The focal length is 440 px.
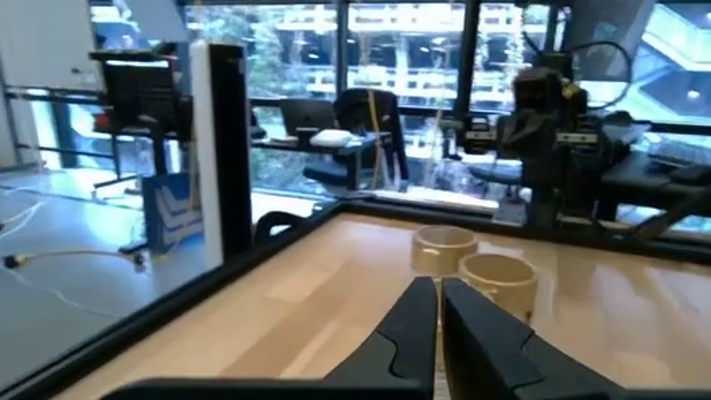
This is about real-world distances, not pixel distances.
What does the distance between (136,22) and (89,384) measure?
12.446 ft

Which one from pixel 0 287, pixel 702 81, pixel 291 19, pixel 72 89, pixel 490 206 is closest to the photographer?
pixel 490 206

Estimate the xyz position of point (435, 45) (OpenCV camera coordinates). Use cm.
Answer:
(58.9, -112.3, 318.6)

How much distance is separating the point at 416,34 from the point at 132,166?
288.1 centimetres

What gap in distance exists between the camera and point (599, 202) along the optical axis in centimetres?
96.9

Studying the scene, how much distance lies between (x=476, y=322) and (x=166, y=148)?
10.409 feet

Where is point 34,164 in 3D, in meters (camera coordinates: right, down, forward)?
(-3.314, -0.356, 4.739)

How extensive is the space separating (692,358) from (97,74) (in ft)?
9.713

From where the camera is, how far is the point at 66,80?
151.12 inches

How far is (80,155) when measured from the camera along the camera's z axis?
14.695 ft

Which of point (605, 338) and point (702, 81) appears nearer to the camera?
point (605, 338)

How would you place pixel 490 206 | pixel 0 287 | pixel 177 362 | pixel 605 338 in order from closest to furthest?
pixel 177 362 < pixel 605 338 < pixel 490 206 < pixel 0 287

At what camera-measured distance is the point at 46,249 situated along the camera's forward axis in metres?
2.937

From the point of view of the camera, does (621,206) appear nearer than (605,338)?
No

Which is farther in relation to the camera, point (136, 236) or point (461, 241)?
point (136, 236)

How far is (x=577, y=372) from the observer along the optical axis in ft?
0.189

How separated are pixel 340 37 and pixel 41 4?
2.460m

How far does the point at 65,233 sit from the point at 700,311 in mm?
3700

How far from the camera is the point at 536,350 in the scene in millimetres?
65

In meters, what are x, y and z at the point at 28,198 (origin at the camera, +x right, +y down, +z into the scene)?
(-2.821, -0.006, 3.954)

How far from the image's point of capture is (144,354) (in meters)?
0.406

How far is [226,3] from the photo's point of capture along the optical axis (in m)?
3.588

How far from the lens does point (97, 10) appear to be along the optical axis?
3808 millimetres
